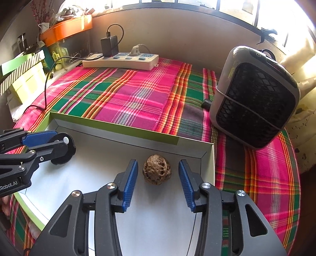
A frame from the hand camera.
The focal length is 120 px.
camera range to the brown walnut at (157, 169): 10.8 cm.
closest to lens, point (223, 135) or the grey fan heater at (255, 98): The grey fan heater at (255, 98).
est. distance the brown walnut at (157, 169) to the grey fan heater at (255, 98): 13.5 cm.
point (169, 129) or point (235, 111) in front: Point (235, 111).
depth reading for point (75, 157): 13.3 cm.
farther from lens, point (230, 204) or point (238, 67): Point (238, 67).
